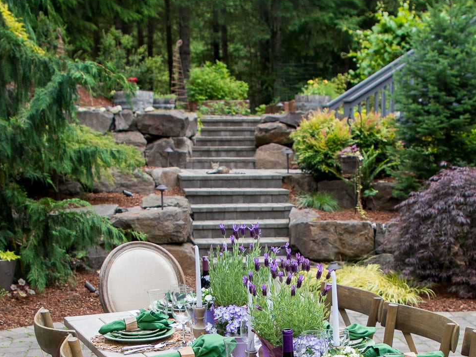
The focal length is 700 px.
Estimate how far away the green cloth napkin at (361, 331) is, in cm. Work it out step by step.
Edges: (343, 330), (375, 327)
Actual size ≈ 12.6 cm
Apparent size = √((375 - 343)² + (330 - 327)²) = 32 px
Depth = focal length · actual size / apparent size = 700 · 12.6 / 32 = 275.6 cm
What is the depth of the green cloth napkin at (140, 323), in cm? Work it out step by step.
Edges: (99, 329), (170, 325)
Actual size ≈ 31.7 cm
Apparent size = √((170 - 99)² + (329 - 325)²) = 71 px
Depth = focal length · actual size / apparent size = 700 · 31.7 / 71 = 312.5 cm
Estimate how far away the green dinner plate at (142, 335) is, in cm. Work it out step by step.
Edges: (103, 337), (173, 334)
Actual size ≈ 30.3 cm
Apparent size = √((173 - 103)² + (337 - 334)²) = 70 px
Depth = focal length · actual size / apparent size = 700 · 30.3 / 70 = 303.0 cm
